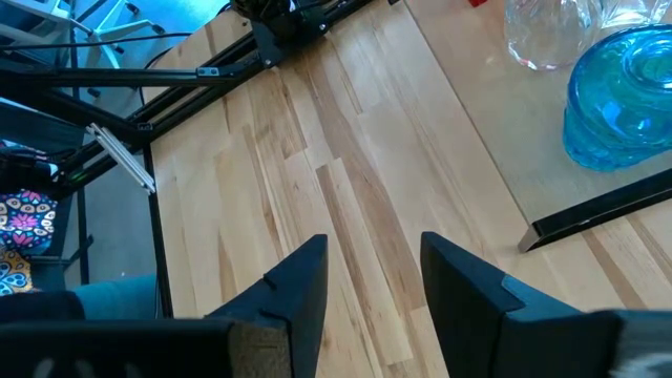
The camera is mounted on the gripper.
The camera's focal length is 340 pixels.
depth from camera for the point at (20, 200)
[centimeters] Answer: 185.9cm
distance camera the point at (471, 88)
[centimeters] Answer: 29.6cm
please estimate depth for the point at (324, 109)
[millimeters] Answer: 530mm
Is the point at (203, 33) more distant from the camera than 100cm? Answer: no
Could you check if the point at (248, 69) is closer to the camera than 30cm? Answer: no
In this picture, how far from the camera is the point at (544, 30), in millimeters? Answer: 275mm
